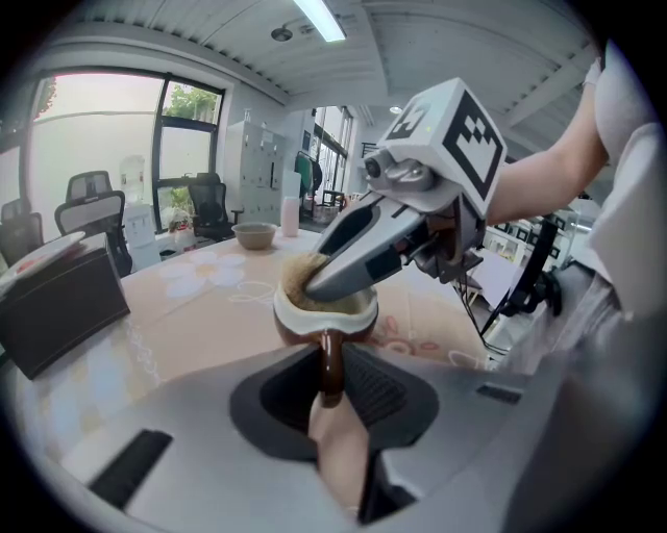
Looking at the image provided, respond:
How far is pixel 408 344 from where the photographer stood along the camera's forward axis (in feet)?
0.555

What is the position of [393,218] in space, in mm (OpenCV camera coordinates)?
(43, -33, 101)

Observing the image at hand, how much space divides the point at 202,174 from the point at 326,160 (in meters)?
3.508

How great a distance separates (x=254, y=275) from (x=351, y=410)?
24.6cm

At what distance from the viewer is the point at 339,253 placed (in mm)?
117

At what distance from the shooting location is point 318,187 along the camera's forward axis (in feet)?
11.261

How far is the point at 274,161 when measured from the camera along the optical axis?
215.0 centimetres

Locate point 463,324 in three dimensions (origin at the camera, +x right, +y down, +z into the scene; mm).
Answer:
(221, 97, 206)

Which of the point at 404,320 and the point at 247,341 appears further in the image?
the point at 404,320

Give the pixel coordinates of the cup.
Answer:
(323, 309)

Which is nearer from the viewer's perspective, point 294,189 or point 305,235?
point 305,235

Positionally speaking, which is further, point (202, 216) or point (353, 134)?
point (353, 134)

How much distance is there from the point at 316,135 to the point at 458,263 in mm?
4792

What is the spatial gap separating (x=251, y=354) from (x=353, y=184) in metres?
5.738

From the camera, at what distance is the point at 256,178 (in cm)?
199.1

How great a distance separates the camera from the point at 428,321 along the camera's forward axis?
0.690ft

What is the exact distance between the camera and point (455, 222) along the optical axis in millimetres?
83

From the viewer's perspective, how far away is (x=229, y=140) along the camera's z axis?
5.227 ft
